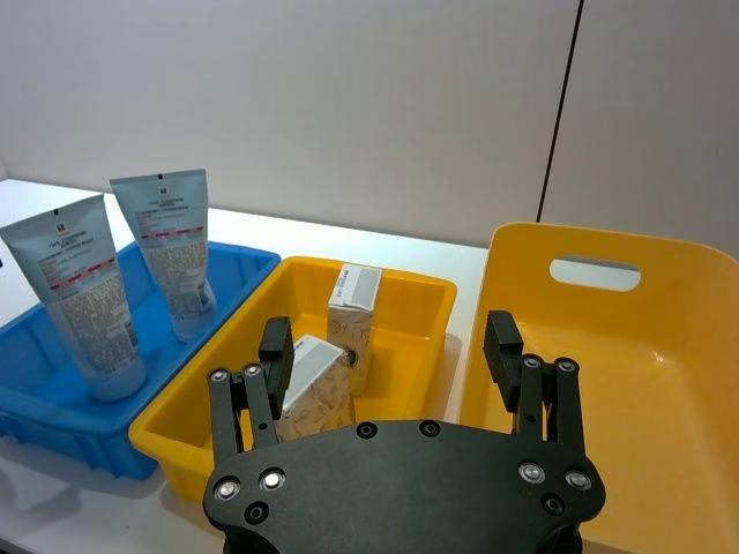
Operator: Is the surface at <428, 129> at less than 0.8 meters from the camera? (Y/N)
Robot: Y
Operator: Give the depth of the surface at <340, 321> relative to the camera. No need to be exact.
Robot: Roughly 35 centimeters.
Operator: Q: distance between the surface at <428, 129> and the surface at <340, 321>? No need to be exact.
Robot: Around 31 centimeters, point to point.
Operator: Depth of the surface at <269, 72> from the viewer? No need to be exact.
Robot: Estimated at 59 centimeters.
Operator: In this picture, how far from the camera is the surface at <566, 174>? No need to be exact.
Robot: Maybe 52 centimeters.
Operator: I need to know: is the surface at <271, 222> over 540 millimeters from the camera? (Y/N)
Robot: Y
